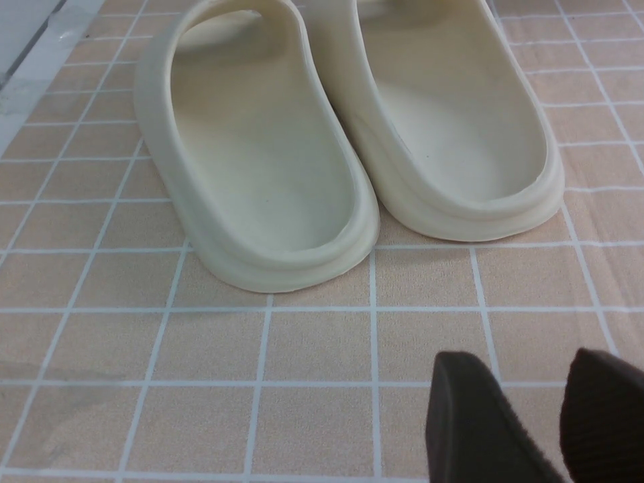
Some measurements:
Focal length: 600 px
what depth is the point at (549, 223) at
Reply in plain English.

About 34.3 centimeters.

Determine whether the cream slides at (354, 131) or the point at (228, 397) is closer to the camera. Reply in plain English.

Looks like the point at (228, 397).

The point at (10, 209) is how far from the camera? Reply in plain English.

That's 38.6 centimeters.

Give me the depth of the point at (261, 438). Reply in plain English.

Depth: 25.8 centimeters.

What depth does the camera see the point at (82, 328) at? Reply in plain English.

Maybe 30.9 centimeters.

